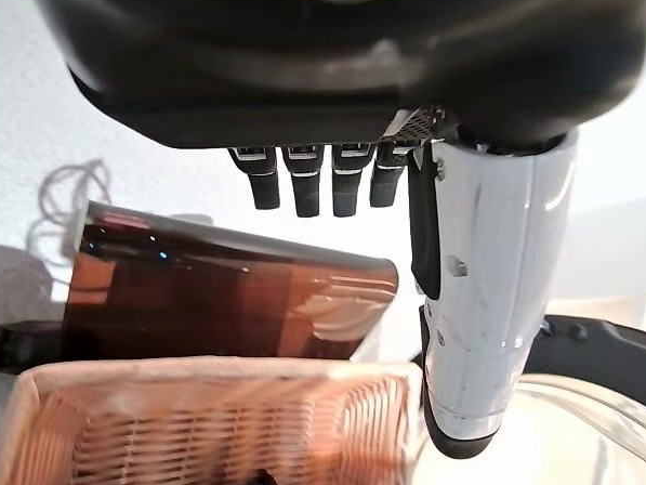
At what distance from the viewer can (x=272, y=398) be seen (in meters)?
0.228

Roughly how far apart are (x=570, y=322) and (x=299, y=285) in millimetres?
229

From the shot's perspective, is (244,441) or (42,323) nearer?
(244,441)

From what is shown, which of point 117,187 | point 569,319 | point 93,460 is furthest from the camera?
point 117,187

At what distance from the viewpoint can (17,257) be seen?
375 mm

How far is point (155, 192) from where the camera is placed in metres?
0.458

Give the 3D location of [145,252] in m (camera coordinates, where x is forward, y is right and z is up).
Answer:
(0.209, -0.107, -0.006)

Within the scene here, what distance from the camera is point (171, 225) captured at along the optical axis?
8.36 inches

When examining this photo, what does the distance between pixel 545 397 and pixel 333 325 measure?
17.1 centimetres

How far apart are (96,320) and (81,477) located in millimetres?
85

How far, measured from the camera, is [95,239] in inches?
7.66

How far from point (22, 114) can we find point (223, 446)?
1.411ft

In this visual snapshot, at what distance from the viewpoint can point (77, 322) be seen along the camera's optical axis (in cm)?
21.4

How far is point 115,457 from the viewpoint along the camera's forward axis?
196 mm

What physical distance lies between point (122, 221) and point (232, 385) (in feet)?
0.372

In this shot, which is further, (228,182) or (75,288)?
(228,182)

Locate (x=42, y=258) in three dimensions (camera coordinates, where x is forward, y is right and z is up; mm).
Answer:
(386, -313, -18)

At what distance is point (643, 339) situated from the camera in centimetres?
25.6

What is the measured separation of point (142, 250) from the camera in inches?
8.21

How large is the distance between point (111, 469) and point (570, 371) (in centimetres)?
32.7

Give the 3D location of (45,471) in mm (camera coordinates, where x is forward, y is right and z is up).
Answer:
(168, -135, -112)

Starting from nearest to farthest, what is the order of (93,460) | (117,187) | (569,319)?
(93,460)
(569,319)
(117,187)

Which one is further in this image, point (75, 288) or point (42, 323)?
point (42, 323)
